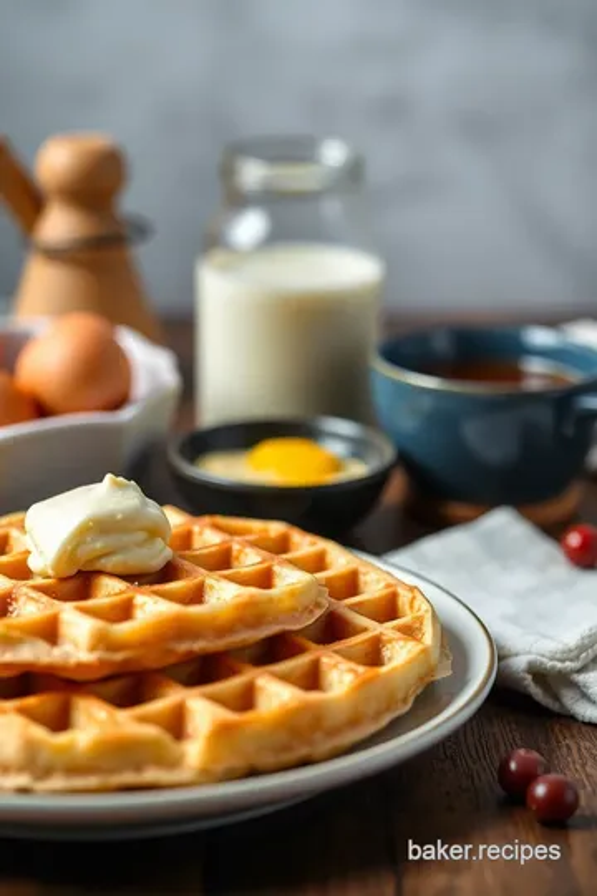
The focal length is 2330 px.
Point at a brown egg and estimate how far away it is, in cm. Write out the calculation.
Location: (75, 365)
Edge pixels: (17, 364), (130, 369)
Span in pixels = sqrt((130 - 17)^2 + (369 - 364)^2) = 113 px
Actual span ≈ 4.8 cm
Distance = focal length * actual span / span in pixels = 2330 * 4.8 / 113 = 99.0 cm
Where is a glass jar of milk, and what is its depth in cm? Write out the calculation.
Location: (286, 284)
Edge pixels: (276, 413), (299, 138)
Span in pixels = sqrt((299 - 276)^2 + (413 - 138)^2) = 276 px
Actual span ≈ 13.4 cm
Distance = focal length * actual span / span in pixels = 2330 * 13.4 / 276 = 113.1 cm
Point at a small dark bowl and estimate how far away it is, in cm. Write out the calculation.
Location: (286, 498)
Edge pixels: (173, 472), (388, 475)
Span in pixels = sqrt((388 - 173)^2 + (475 - 472)^2) = 215 px
Actual span ≈ 9.1 cm
Distance = focal length * actual span / span in pixels = 2330 * 9.1 / 215 = 98.6 cm
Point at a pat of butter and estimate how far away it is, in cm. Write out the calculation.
Location: (98, 531)
Edge pixels: (27, 536), (169, 526)
Span in pixels = sqrt((169 - 27)^2 + (536 - 526)^2) = 142 px
Actual span ≈ 4.9 cm
Distance = focal length * actual span / span in pixels = 2330 * 4.9 / 142 = 80.4 cm
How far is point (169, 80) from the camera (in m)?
1.49
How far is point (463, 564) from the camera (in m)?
0.94
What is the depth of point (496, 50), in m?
1.48
